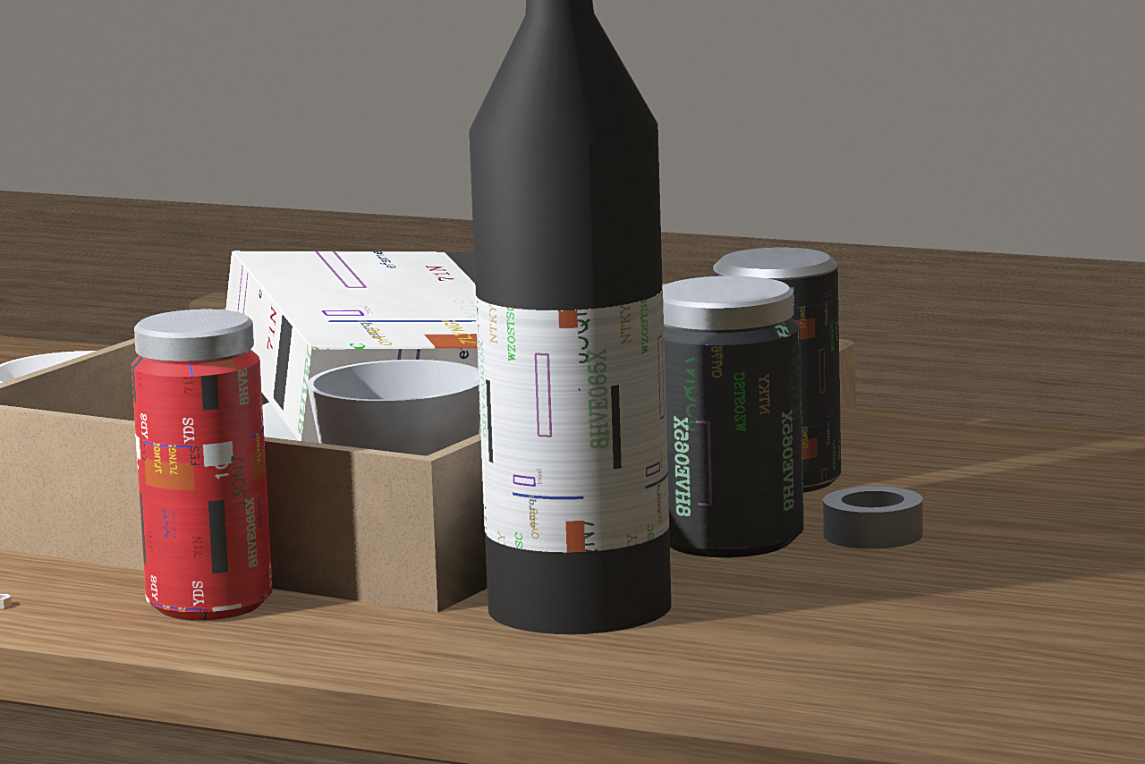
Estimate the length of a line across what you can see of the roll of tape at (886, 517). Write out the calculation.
Physical size ~ 5.0 cm
Edges: (823, 517), (922, 517)
Apparent size = 922 - 823 = 99 px
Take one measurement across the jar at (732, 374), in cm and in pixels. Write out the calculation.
Physical size ~ 14.2 cm
Edges: (730, 275), (738, 556)
Apparent size = sqrt((738 - 730)**2 + (556 - 275)**2) = 281 px
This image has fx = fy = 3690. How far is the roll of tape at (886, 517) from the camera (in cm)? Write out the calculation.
Distance = focal length * physical size / apparent size = 3690 * 5.0 / 99 = 186.4 cm
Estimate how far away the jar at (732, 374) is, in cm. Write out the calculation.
Distance = focal length * physical size / apparent size = 3690 * 14.2 / 281 = 186.5 cm
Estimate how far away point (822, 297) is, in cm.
193.9
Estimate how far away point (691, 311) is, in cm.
181.6
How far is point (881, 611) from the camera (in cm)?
174.6
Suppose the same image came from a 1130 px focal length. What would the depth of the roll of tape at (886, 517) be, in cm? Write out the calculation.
Distance = focal length * physical size / apparent size = 1130 * 5.0 / 99 = 57.1 cm
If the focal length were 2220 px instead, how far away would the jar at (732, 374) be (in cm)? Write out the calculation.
Distance = focal length * physical size / apparent size = 2220 * 14.2 / 281 = 112.2 cm
